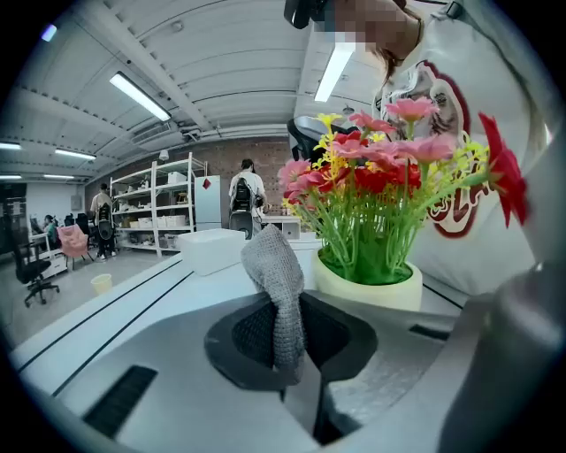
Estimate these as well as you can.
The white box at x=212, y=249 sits 27 cm from the camera.
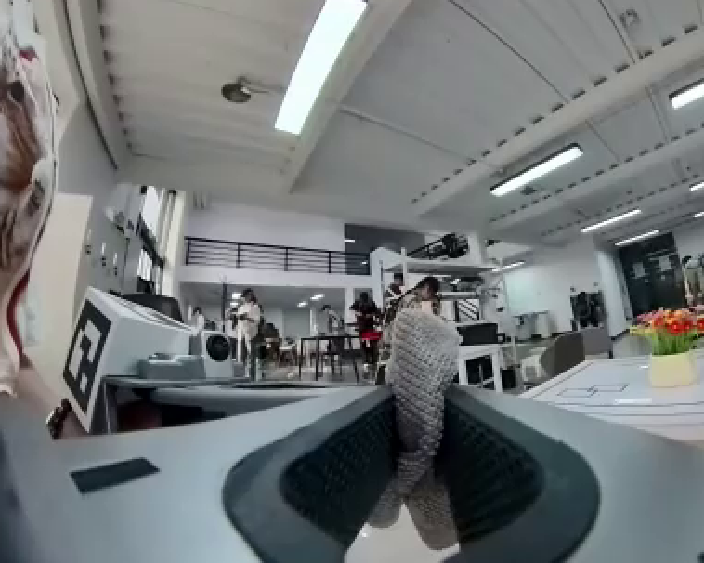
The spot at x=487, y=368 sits 285 cm from the camera.
